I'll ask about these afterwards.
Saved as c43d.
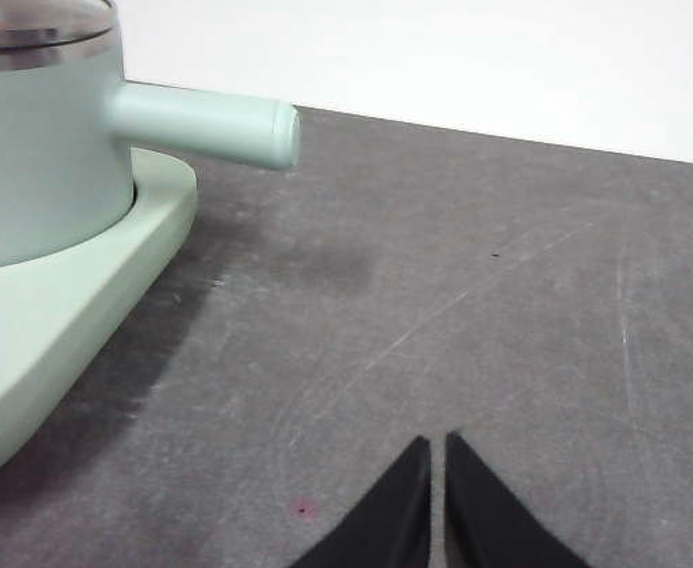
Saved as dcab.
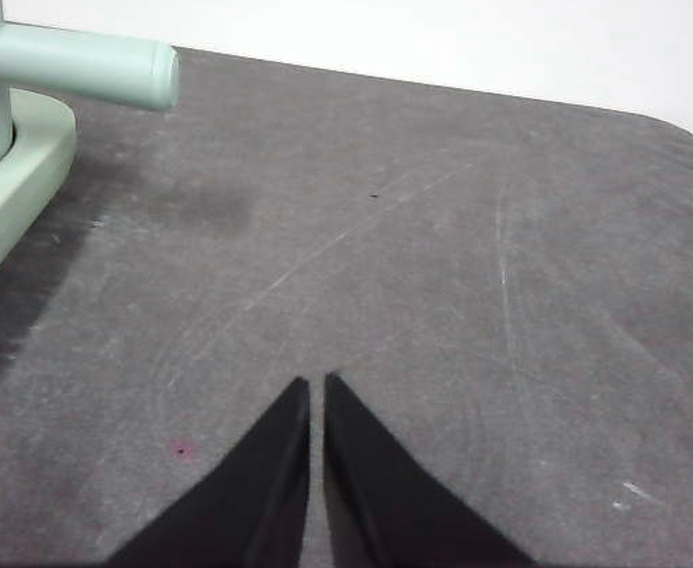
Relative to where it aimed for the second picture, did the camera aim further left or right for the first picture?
left

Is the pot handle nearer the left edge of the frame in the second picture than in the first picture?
yes

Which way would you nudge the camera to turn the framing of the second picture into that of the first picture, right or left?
left

